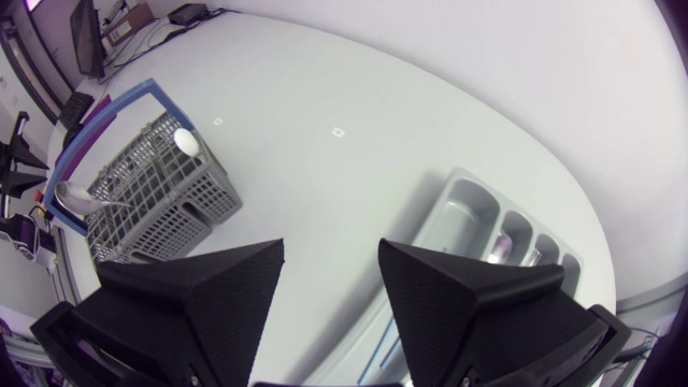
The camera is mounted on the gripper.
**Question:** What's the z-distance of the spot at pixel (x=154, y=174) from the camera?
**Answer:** Somewhere near 9.0 inches.

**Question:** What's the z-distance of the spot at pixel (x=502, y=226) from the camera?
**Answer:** Somewhere near 10.9 inches.

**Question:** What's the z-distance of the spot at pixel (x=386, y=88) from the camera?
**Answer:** Somewhere near 17.6 inches.

